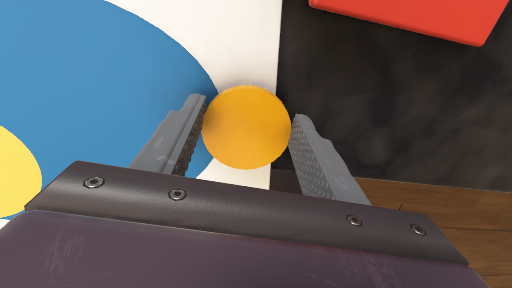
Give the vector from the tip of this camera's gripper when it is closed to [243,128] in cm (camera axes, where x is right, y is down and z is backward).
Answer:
(-0.4, 0.6, 0.4)

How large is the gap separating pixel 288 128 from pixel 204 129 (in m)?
0.060

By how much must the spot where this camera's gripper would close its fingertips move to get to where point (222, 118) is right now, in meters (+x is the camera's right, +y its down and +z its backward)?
(-0.018, 0.000, 0.008)

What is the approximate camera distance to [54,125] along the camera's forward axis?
7.07 inches

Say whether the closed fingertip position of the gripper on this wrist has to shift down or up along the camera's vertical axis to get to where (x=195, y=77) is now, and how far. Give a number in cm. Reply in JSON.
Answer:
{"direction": "up", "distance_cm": 2.9}

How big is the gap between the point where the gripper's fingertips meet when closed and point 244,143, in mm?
17

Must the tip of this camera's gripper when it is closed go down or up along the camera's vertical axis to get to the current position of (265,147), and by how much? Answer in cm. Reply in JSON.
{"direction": "down", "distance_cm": 2.0}

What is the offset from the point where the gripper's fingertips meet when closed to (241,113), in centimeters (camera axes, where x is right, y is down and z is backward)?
(-0.5, -0.4, 0.9)

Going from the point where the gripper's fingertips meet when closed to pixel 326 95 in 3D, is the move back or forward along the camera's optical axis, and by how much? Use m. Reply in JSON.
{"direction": "forward", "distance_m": 0.021}

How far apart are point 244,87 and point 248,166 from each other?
6.1 centimetres

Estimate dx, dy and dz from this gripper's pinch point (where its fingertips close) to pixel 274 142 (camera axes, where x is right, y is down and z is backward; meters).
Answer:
(0.019, 0.016, -0.003)

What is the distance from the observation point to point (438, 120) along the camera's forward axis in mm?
236

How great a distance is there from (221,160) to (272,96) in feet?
0.202

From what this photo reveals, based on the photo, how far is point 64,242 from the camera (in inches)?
1.90

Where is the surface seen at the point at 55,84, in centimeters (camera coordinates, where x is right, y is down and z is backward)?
(-13.1, -3.9, -16.7)

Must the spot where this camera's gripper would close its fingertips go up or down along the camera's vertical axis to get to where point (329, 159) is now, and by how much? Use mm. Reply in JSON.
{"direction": "down", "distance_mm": 25}

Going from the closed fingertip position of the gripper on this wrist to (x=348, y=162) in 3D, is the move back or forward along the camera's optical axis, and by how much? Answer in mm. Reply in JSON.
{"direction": "forward", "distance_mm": 59}

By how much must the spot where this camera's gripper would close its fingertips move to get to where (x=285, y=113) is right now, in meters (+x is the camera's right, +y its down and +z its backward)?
(0.026, -0.004, 0.008)

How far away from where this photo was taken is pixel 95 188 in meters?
0.063

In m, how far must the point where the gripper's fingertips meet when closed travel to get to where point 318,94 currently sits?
0.063
